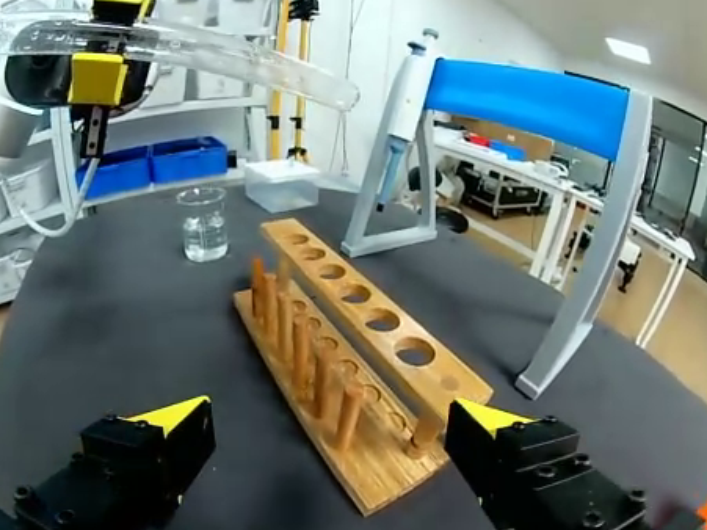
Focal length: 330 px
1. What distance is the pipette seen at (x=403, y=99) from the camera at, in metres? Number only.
0.328
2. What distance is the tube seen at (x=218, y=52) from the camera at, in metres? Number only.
0.120
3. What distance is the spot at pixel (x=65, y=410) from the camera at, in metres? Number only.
0.170
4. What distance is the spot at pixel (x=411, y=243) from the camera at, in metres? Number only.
0.496
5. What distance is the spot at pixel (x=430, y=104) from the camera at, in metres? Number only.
0.338
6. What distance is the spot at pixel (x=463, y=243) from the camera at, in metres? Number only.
0.517
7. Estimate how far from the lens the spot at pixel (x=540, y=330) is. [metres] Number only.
0.331
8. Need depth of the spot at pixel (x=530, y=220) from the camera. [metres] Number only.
3.312
